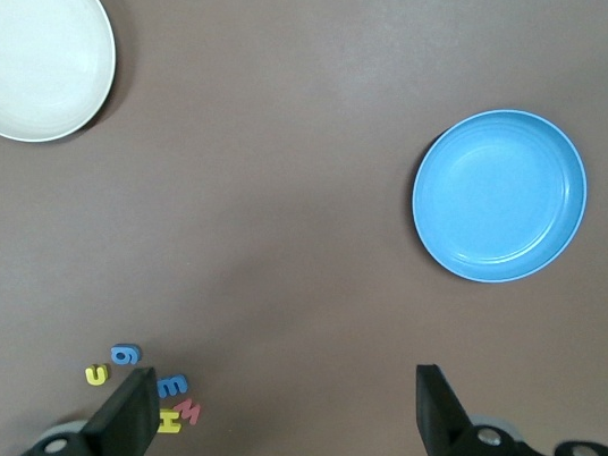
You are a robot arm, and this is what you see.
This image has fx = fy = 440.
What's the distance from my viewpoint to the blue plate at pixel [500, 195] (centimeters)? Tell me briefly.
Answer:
It's about 50.6 cm away.
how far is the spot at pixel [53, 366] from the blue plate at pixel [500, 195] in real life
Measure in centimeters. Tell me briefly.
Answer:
Roughly 60.0 cm in a straight line.
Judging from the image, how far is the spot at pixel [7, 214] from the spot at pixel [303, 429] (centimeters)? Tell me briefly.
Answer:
~45.9 cm
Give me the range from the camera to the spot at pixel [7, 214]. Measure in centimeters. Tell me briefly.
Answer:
Maybe 53.7 cm.
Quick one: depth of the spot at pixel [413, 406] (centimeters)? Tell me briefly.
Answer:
It's roughly 57.4 cm from the lens.
